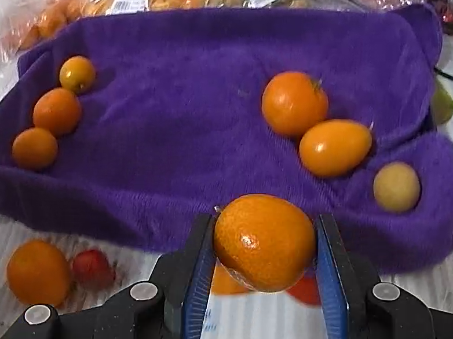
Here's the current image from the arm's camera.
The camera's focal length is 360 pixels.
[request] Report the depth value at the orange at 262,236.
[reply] 10.3 cm
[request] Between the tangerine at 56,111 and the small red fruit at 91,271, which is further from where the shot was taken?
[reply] The tangerine
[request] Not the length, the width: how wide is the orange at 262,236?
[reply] 3.2 cm
